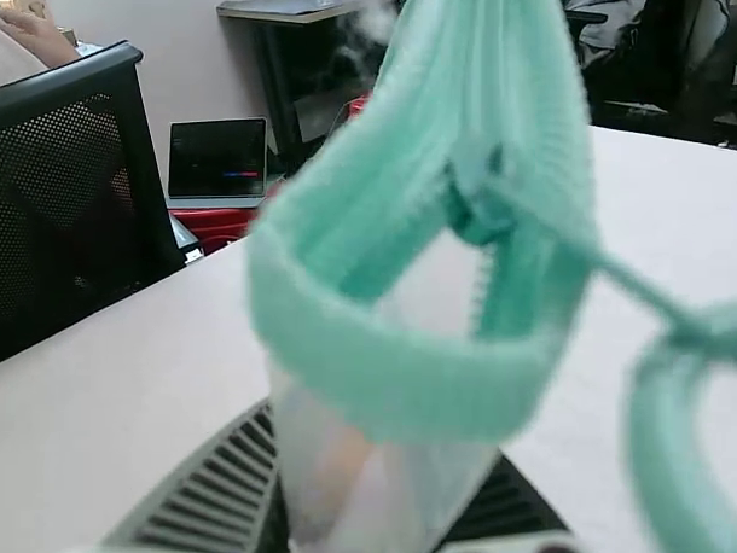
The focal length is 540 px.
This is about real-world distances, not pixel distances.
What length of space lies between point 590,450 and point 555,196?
257 mm

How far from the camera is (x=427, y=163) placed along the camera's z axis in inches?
3.13

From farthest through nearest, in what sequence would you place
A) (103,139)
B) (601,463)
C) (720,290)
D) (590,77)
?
1. (590,77)
2. (103,139)
3. (720,290)
4. (601,463)

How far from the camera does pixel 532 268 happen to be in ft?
0.26

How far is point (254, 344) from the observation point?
1.320 feet

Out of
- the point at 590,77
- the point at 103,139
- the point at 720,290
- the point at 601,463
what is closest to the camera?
the point at 601,463

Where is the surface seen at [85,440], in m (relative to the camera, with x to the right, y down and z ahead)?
(-0.179, 0.103, 0.344)

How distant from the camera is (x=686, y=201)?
0.51m

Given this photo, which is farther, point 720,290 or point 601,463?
point 720,290

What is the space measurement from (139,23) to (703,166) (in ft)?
6.38

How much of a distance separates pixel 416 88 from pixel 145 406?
34.1cm

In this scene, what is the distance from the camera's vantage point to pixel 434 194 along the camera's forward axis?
0.08 metres

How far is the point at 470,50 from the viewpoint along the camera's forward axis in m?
0.08

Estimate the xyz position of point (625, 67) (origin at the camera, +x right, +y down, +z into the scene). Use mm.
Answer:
(894, -730, 1919)

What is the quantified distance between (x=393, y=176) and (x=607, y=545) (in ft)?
0.80

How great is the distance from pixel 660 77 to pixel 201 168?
158.2 cm

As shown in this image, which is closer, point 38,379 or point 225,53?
point 38,379

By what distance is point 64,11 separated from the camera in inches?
68.39

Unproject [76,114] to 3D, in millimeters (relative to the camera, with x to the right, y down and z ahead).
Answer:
(-280, -156, 524)

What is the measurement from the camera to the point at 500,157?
0.261 feet

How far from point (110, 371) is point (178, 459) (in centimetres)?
11.5

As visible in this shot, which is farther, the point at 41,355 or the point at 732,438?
the point at 41,355

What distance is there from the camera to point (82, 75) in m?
0.51
